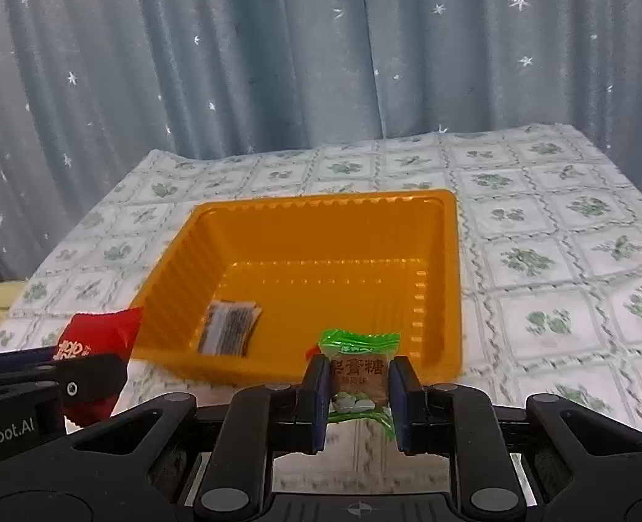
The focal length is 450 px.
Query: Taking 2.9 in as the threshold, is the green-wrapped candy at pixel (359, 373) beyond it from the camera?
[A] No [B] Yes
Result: B
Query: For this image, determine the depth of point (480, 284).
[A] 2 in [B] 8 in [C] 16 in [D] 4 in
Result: C
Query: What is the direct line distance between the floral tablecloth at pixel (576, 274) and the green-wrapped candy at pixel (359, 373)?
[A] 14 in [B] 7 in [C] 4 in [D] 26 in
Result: A
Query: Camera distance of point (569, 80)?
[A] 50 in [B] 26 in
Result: B
